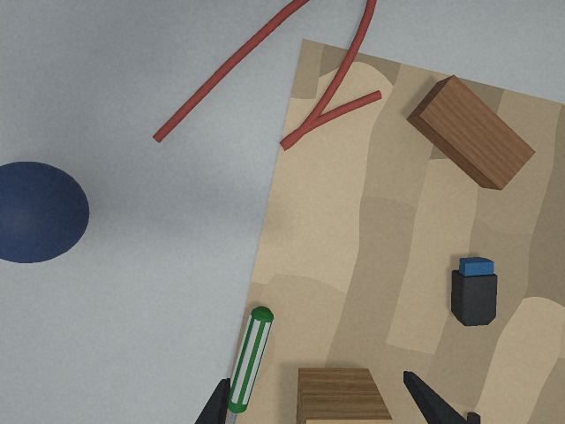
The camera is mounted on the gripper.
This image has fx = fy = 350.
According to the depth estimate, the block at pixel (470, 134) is 206 millimetres from the camera.
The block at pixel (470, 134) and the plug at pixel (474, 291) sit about 100 millimetres from each other.
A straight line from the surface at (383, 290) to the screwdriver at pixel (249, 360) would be 101 millimetres long.
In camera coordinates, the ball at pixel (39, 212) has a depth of 175 millimetres.
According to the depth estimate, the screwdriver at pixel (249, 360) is 226 millimetres from the camera.
